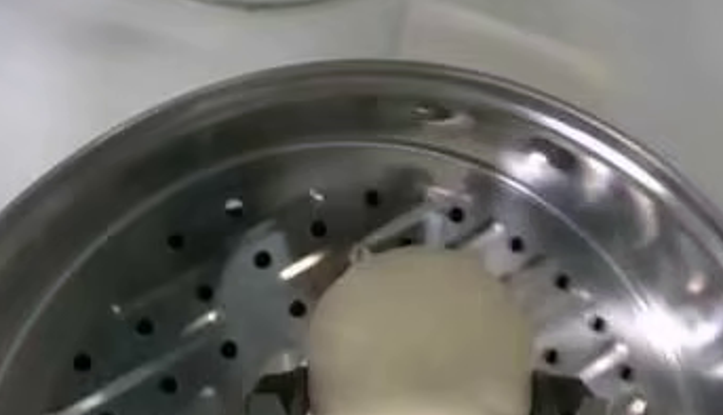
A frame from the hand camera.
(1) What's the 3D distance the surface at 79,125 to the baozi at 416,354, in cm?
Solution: 28.3 cm.
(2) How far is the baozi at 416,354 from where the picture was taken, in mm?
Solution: 223 mm.
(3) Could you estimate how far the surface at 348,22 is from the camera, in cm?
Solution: 45.1 cm.
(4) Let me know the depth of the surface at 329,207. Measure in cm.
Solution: 27.4 cm.
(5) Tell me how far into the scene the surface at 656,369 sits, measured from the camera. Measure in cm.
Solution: 26.8 cm.
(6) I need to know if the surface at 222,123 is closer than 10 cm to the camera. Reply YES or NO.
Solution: NO.
